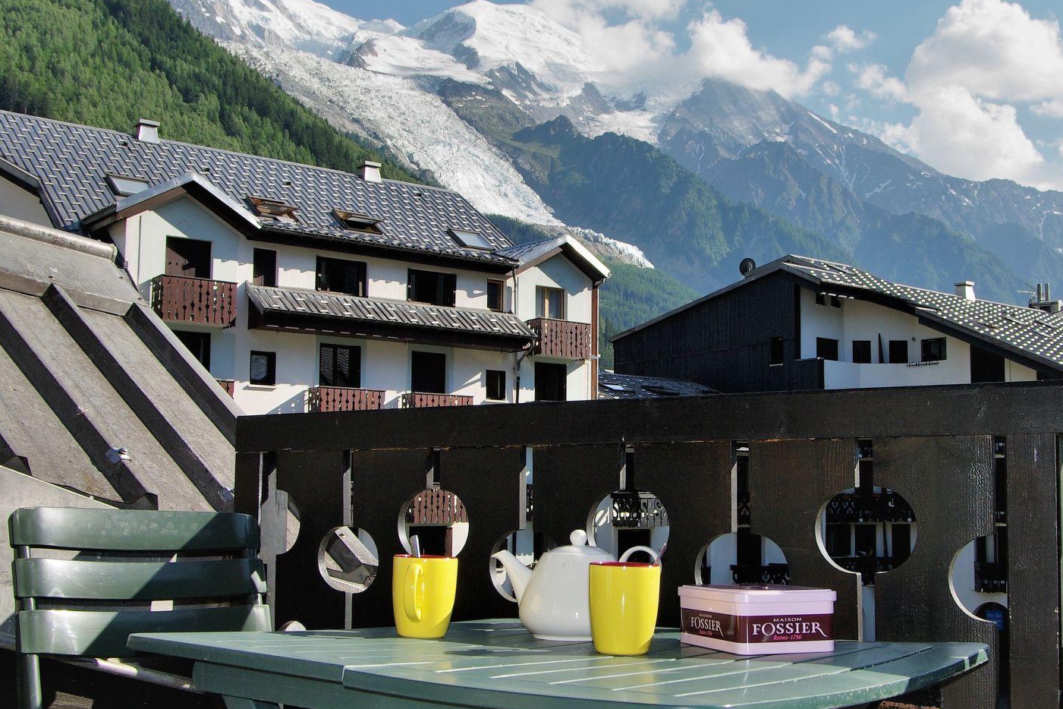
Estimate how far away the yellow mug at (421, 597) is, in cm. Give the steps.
Opposite edges: (425, 556), (425, 638)
True size: about 14.4 cm
Size in the image = 638 - 556 = 82 px
Focal length: about 1060 px
Depth = focal length * true size / size in the image = 1060 * 14.4 / 82 = 186.1 cm
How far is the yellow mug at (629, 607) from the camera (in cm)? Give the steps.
Opposite edges: (630, 548), (630, 655)
True size: about 16.3 cm
Size in the image = 655 - 548 = 107 px
Depth = focal length * true size / size in the image = 1060 * 16.3 / 107 = 161.5 cm
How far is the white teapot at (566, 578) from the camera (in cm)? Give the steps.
Opposite edges: (501, 595), (657, 552)
True size: about 27.8 cm
Size in the image = sqrt((657 - 501)^2 + (595 - 552)^2) = 162 px
Depth = focal length * true size / size in the image = 1060 * 27.8 / 162 = 181.9 cm
